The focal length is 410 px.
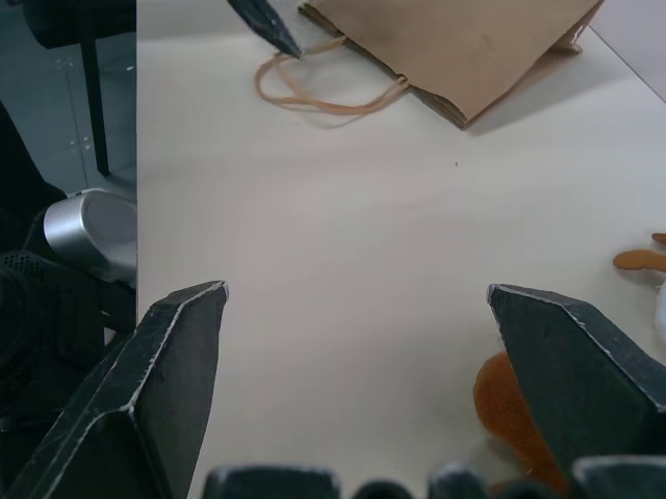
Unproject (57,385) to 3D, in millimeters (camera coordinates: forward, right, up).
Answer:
(286, -190, -94)

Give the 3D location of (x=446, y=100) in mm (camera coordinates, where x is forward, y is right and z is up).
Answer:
(292, 84, 107)

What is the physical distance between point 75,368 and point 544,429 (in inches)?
12.60

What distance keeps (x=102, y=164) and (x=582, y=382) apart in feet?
3.711

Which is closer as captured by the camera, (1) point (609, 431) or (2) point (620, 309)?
(1) point (609, 431)

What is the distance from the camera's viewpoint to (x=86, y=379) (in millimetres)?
60

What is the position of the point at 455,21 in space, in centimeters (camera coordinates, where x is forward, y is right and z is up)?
(31.1, 9.7, 17.6)

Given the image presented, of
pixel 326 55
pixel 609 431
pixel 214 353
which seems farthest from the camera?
pixel 326 55

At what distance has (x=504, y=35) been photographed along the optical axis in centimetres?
29.4

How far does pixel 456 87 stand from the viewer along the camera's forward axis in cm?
29.0

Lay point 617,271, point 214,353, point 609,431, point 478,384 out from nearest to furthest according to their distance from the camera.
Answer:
point 609,431
point 214,353
point 478,384
point 617,271

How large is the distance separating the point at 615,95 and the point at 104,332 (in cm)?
44.9

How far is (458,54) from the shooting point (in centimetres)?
30.0

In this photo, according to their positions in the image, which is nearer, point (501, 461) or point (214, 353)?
point (214, 353)

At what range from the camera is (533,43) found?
0.930ft

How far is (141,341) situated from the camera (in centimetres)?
6.5

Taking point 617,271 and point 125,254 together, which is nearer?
point 617,271

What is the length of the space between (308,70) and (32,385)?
0.301m

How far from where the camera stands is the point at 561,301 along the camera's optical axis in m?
0.077

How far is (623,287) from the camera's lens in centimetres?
23.0

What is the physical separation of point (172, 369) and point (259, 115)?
0.257m

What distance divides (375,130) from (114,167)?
0.948 meters

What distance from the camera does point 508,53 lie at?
28.7 centimetres
